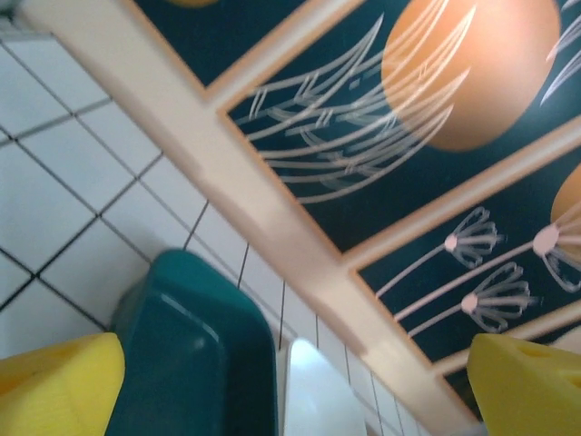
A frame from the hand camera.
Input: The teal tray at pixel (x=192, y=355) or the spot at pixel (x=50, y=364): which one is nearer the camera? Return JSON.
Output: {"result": "spot at pixel (x=50, y=364)"}
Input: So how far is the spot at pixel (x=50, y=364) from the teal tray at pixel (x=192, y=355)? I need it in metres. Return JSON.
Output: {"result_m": 0.31}
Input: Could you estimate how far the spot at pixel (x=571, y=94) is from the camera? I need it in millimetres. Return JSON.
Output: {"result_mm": 491}
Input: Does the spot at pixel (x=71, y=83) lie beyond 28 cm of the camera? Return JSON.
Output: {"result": true}
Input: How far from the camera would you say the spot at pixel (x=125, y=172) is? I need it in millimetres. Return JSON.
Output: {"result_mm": 440}
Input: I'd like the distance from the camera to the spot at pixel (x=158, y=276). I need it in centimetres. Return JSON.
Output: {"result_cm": 35}
